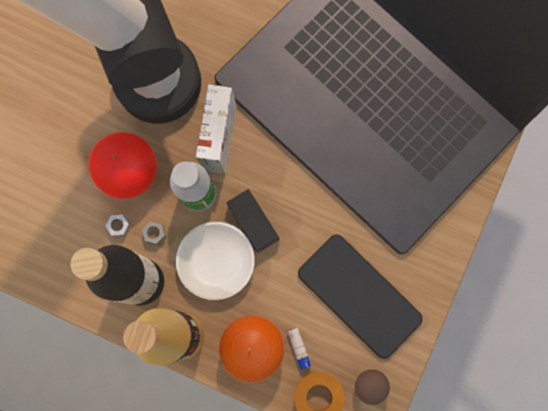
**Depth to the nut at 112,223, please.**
88.1 cm

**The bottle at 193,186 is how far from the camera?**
78.9 cm

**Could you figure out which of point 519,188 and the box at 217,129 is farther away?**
Point 519,188

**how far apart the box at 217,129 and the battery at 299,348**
28.7 cm

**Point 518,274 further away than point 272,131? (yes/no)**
Yes

